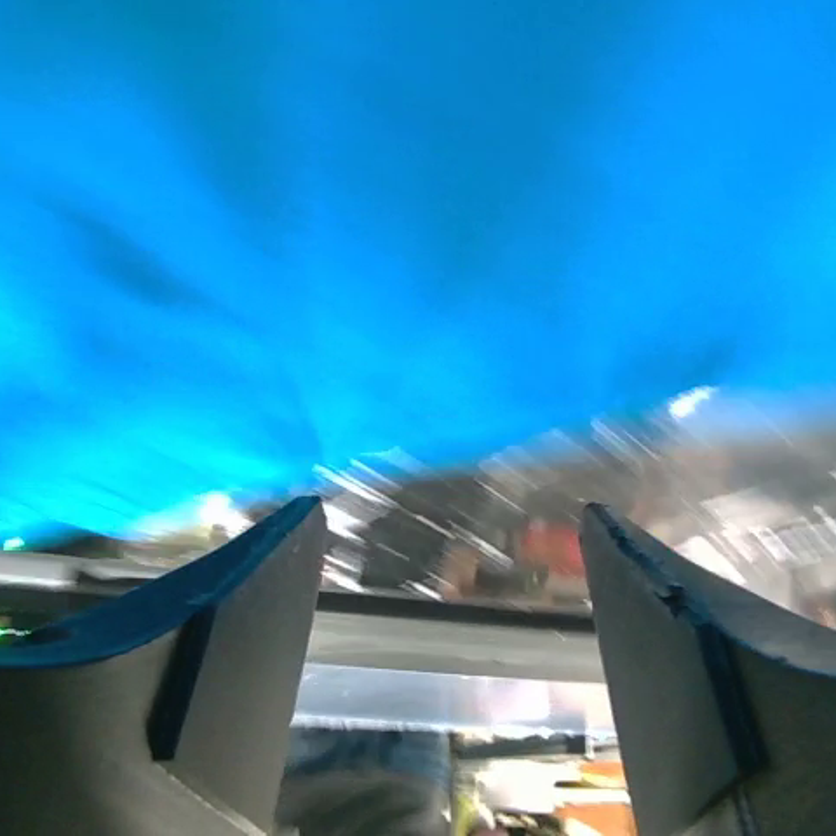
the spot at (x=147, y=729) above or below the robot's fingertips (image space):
below
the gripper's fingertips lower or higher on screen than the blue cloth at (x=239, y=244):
lower
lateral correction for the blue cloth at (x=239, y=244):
left
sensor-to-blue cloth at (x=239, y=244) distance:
4.2 inches
